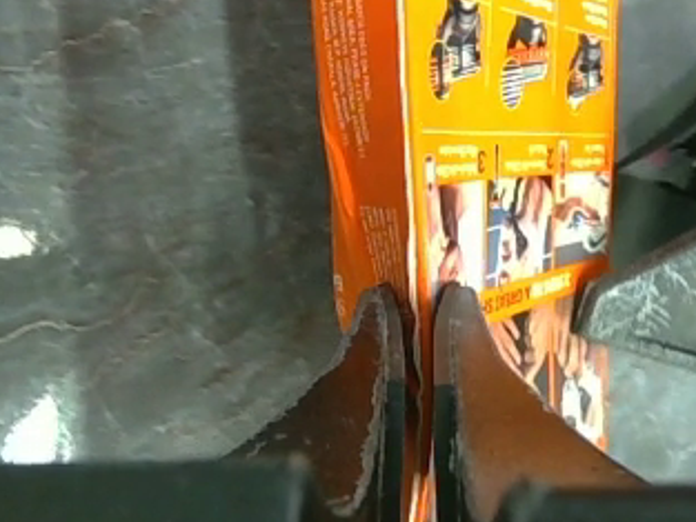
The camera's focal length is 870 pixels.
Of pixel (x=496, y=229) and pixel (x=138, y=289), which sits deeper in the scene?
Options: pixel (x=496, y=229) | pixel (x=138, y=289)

pixel (x=138, y=289)

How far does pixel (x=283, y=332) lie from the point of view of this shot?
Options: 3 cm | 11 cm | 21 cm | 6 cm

21 cm

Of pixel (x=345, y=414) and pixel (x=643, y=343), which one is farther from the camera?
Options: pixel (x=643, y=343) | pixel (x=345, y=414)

pixel (x=643, y=343)

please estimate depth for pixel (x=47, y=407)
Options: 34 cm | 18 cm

18 cm

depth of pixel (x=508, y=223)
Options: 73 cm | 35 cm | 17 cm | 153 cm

17 cm

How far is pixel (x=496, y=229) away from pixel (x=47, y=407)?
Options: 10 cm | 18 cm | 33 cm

10 cm

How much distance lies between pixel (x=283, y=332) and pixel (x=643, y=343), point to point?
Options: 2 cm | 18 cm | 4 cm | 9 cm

9 cm

